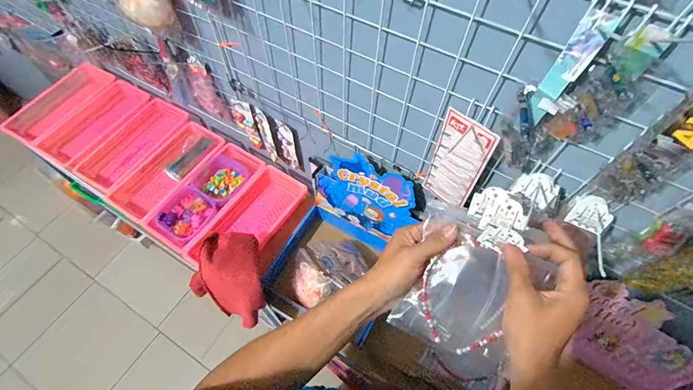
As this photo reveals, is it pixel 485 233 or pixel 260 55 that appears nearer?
pixel 485 233

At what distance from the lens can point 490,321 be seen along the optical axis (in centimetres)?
43.9

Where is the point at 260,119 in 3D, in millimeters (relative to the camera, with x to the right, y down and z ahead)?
(-202, -177, 835)

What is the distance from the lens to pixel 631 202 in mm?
479

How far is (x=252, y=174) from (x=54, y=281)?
4.036 feet

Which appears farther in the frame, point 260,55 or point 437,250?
point 260,55

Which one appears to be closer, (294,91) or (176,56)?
(294,91)

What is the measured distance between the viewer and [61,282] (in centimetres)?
150.1

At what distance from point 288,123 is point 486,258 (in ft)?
1.70

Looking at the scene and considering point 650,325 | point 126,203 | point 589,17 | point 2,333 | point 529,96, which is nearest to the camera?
point 589,17

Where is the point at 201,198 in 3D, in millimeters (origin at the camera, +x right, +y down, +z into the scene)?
(-360, 8, 876)

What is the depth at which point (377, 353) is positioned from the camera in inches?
30.56

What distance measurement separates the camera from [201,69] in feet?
2.66

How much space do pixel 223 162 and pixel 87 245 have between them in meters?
1.03

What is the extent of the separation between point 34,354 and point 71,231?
0.50 metres

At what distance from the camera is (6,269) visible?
4.791 ft

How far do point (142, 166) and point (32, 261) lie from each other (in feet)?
3.33

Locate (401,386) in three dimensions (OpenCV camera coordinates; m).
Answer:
(0.116, 0.400, 0.740)

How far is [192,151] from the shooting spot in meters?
0.97

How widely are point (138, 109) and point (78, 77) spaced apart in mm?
250

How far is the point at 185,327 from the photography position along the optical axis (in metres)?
1.53

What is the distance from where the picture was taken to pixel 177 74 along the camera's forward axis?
86.5 centimetres

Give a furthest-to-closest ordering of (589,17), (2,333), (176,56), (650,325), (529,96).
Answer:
(2,333)
(176,56)
(650,325)
(529,96)
(589,17)
